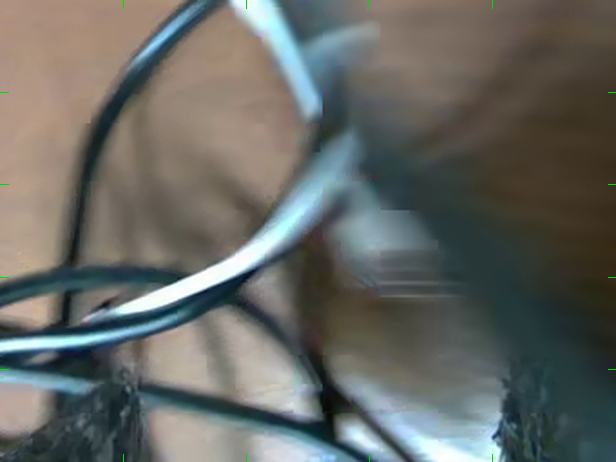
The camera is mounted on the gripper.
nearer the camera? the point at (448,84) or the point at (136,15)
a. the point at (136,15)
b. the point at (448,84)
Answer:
b
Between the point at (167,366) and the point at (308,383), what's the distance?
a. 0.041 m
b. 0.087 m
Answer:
a
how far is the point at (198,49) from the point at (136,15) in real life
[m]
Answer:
0.022 m
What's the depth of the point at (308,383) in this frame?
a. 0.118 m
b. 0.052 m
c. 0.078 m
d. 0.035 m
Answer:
a
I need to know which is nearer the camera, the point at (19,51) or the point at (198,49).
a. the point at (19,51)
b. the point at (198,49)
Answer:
b
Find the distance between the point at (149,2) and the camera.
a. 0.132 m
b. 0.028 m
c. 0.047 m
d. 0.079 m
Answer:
a
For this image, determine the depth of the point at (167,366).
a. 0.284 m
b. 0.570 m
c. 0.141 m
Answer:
c
